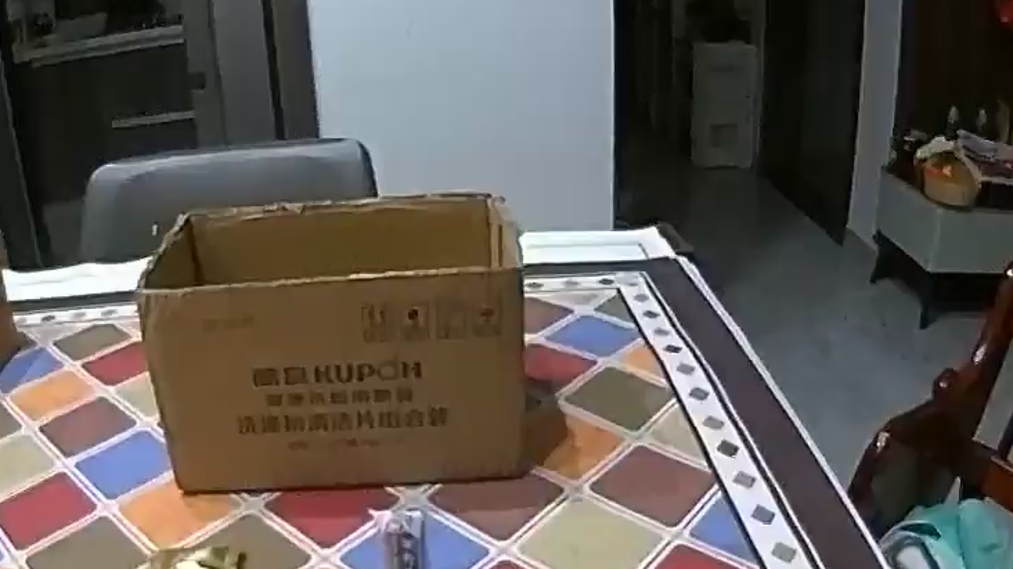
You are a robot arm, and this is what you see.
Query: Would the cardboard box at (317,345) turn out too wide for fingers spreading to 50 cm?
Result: no
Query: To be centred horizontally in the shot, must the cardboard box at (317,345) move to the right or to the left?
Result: right
